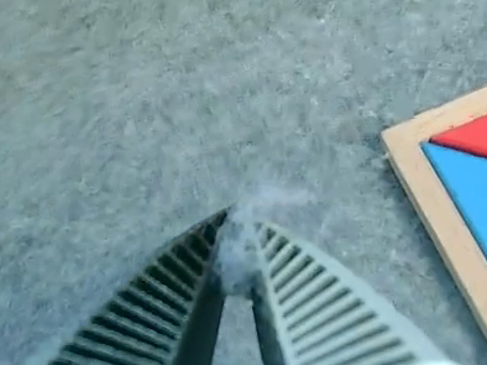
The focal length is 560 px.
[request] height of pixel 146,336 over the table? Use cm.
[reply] 9.3
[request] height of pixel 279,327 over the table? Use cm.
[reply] 8.7
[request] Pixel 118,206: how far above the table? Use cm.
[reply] 0.0
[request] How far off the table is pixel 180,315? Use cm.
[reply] 8.8
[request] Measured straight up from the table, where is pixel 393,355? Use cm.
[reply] 9.0
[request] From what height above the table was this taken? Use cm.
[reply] 18.0
